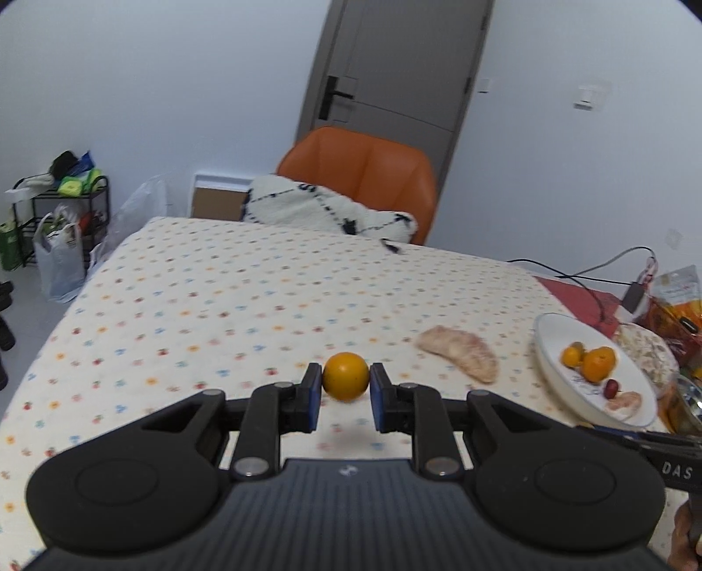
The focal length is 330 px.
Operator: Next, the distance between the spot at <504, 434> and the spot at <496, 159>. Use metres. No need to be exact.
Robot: about 1.6 m
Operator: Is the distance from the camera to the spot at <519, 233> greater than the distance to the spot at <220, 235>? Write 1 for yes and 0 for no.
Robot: 1
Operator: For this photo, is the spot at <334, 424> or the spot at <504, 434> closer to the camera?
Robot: the spot at <504, 434>
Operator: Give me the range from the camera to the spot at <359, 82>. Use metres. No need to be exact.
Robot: about 1.4 m
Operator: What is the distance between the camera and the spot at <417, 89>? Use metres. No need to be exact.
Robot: about 1.5 m
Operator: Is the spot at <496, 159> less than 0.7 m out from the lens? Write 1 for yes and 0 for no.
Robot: 0
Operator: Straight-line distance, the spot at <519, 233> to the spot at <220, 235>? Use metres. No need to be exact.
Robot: about 1.2 m
